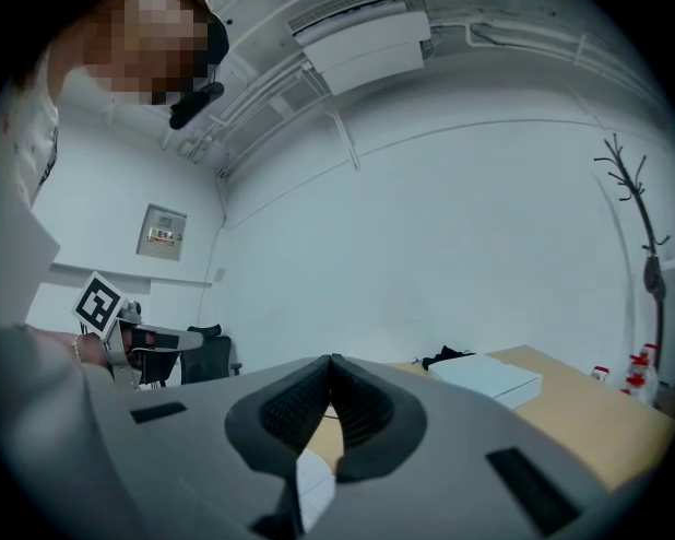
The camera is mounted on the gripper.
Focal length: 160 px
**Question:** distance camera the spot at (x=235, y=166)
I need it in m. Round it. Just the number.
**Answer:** 1.70

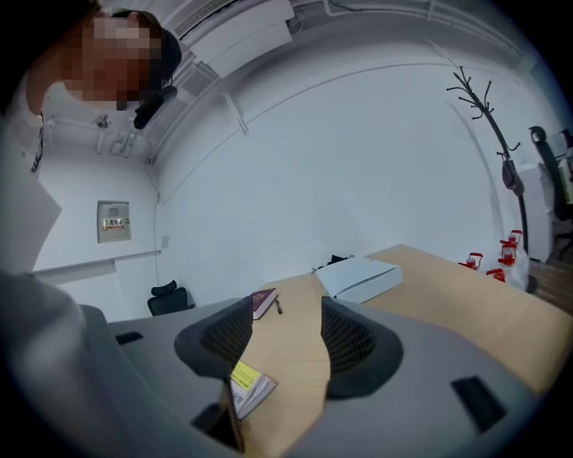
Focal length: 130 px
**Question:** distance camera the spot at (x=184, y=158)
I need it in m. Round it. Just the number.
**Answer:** 1.29

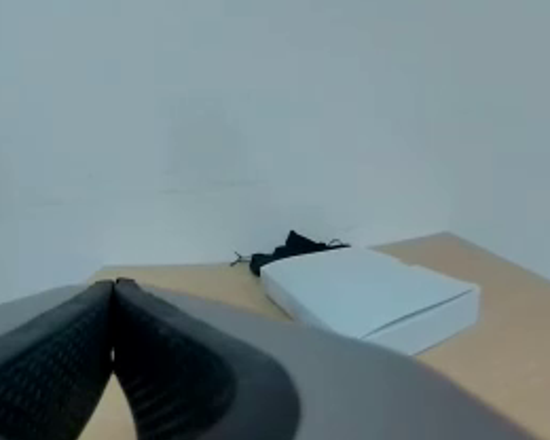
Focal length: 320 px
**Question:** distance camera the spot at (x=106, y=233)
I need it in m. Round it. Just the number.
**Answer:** 0.88

